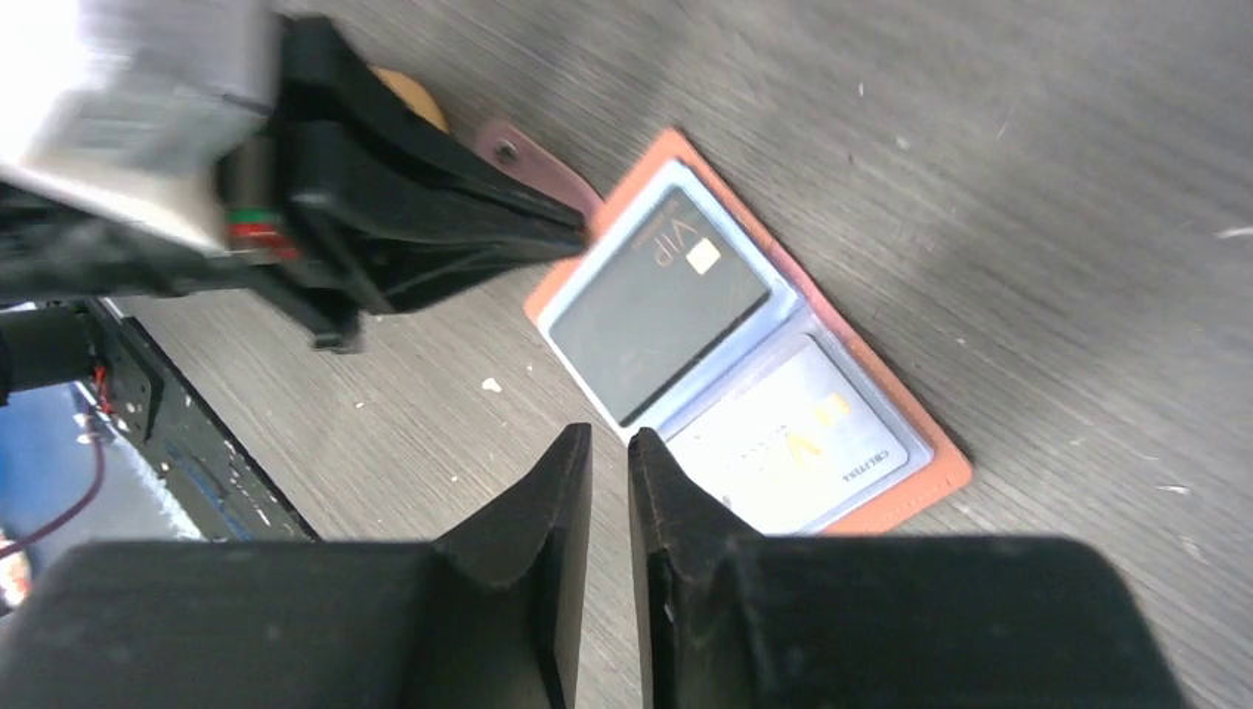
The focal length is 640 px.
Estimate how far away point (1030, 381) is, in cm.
19.1
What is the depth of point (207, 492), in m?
0.49
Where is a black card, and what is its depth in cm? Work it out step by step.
Location: (675, 288)
Edges: (609, 261), (698, 359)
Size in the image = √((698 - 609)² + (359 - 261)²) = 132 px
Physical size ≈ 5.3 cm
Distance from the camera = focal length · physical size / size in the image = 640 · 5.3 / 132 = 25.7 cm
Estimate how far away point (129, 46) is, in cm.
10.0
